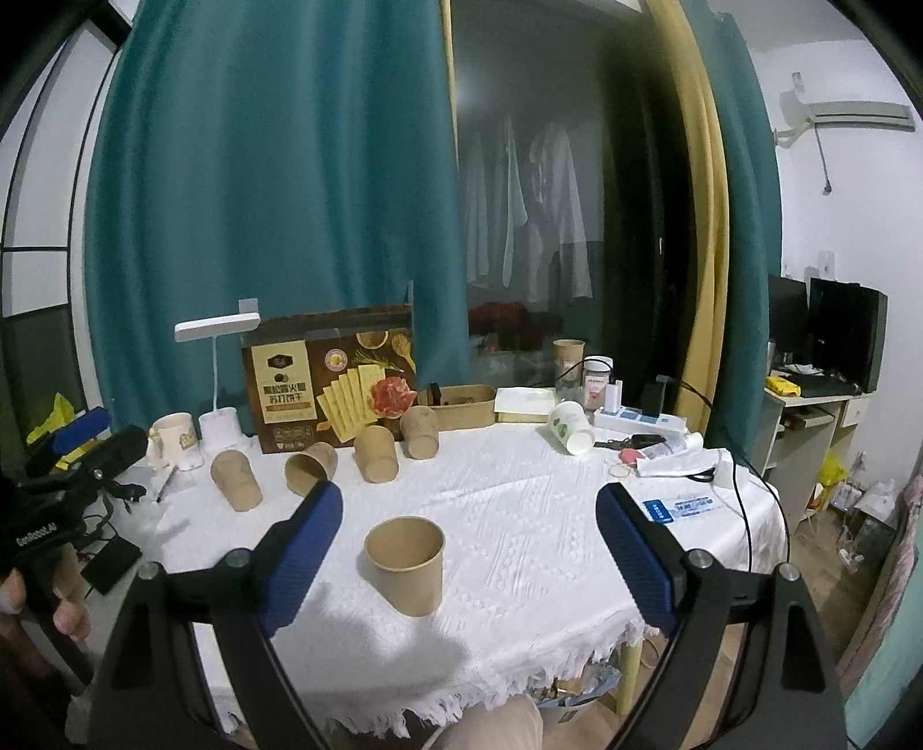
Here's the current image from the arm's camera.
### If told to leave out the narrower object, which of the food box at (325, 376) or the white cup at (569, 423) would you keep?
The food box.

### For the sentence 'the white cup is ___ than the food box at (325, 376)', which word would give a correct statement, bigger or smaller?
Smaller.

